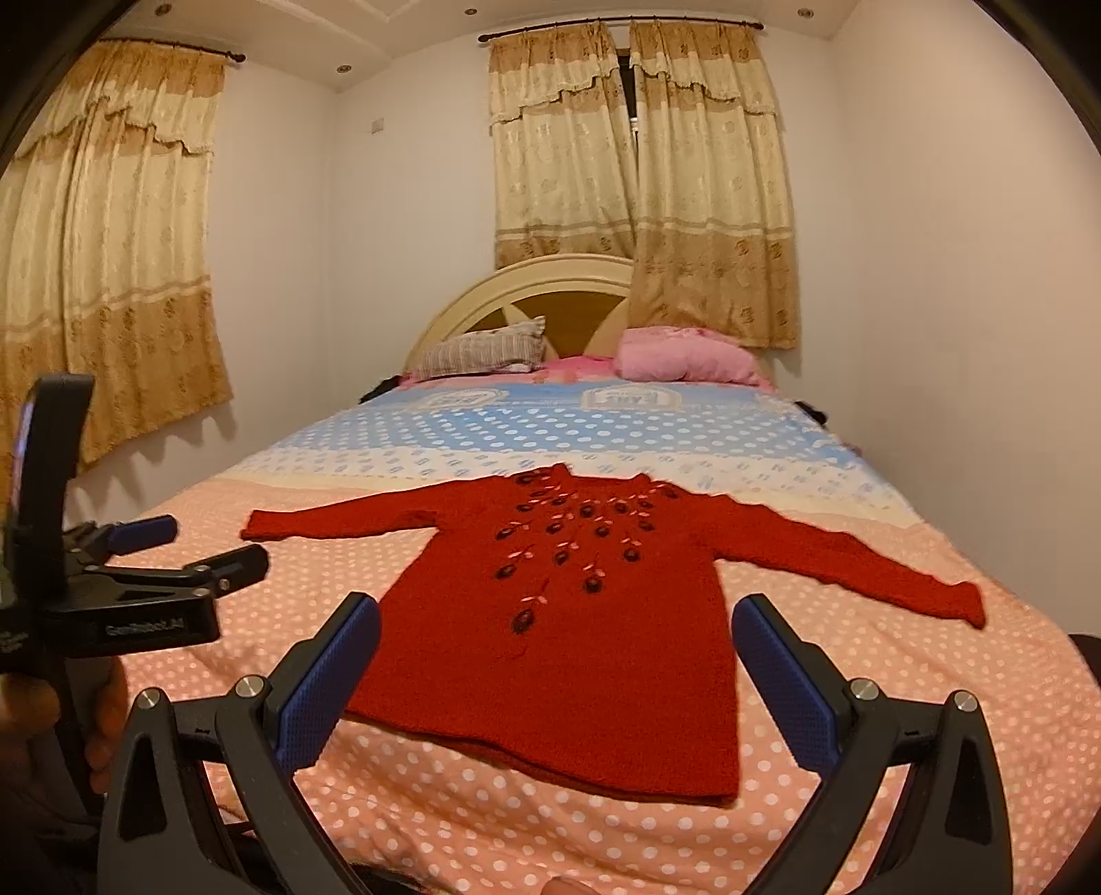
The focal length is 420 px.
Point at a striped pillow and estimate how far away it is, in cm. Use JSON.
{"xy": [510, 349], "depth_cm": 187.6}
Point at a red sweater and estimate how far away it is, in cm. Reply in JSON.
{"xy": [556, 635], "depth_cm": 36.7}
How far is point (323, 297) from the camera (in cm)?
213.8
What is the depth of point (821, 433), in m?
0.92
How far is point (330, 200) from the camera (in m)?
2.00
